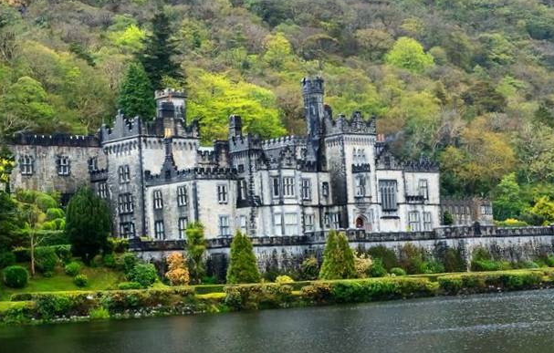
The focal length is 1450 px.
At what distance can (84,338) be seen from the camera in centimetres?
6262

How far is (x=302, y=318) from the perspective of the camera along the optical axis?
70.4 m

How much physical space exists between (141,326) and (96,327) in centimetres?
218

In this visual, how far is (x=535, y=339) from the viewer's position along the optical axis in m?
56.4

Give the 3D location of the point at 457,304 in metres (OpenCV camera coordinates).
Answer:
(9.70, 6.86, 77.79)

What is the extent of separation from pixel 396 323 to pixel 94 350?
15016 mm

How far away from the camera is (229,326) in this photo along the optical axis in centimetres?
6730

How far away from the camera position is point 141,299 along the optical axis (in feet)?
252

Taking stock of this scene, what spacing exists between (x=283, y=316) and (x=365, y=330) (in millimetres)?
10738

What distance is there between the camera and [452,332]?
60.7 metres

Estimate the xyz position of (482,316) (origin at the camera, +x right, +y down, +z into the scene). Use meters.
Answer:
(9.66, 6.61, 68.23)

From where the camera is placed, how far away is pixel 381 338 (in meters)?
59.0

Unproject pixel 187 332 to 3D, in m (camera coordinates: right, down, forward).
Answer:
(-4.00, 6.98, 64.79)

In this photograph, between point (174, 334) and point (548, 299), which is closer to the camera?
point (174, 334)

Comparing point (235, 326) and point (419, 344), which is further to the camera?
point (235, 326)

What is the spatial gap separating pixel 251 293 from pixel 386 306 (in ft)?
24.9

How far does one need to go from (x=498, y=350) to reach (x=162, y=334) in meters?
17.0

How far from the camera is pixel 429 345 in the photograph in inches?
2211

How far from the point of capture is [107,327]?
68.5m

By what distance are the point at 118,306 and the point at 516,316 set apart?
21.3 metres
